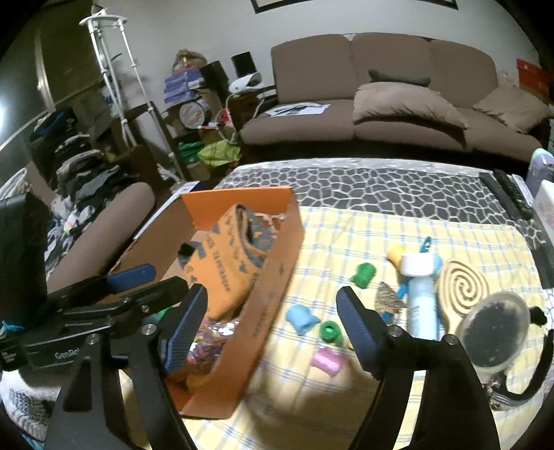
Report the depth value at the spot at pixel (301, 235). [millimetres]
approximately 323mm
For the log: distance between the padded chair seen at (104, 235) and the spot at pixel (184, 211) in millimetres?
approximately 529mm
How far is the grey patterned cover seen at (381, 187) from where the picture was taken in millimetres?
approximately 390mm
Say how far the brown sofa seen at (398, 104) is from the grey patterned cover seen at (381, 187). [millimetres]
approximately 570mm
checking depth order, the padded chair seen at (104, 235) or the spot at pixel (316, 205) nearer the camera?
the spot at pixel (316, 205)
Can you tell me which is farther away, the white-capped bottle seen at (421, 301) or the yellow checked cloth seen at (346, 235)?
the yellow checked cloth
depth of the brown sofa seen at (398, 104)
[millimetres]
approximately 641mm
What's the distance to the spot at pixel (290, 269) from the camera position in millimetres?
approximately 282mm
